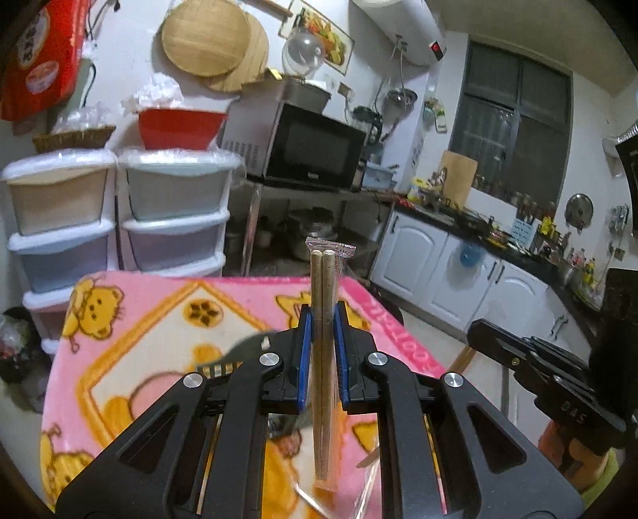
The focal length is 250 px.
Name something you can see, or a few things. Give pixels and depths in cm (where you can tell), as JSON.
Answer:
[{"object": "cluttered counter", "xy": [480, 233], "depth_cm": 132.8}, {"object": "clear wrapper", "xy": [325, 288]}, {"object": "microwave", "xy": [303, 148], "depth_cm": 77.2}, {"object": "pink bear-print blanket", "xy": [160, 319], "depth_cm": 41.2}, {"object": "dark metal utensil", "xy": [239, 347], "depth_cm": 25.4}]

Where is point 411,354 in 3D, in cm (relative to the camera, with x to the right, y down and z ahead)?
(22.0, 23.6, 52.0)

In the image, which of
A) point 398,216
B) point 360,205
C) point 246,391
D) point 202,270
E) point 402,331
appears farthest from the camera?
point 360,205

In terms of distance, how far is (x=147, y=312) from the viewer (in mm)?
413

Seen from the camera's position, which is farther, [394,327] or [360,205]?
[360,205]

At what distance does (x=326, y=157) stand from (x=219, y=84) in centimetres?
53.5

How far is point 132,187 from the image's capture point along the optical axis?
46.3 centimetres

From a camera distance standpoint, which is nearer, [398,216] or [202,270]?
[202,270]

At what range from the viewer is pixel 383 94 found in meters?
1.599

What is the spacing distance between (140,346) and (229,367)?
0.232 metres

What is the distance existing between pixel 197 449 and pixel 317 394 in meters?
0.082

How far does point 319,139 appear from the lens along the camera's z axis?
2.591ft

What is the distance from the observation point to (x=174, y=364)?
33.6 centimetres

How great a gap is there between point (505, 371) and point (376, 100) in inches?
88.42

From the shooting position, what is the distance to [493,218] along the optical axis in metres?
1.654

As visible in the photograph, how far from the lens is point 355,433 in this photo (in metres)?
0.311

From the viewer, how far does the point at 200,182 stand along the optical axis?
1.925ft

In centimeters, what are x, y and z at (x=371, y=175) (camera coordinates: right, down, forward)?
(31.1, -46.0, 137.0)
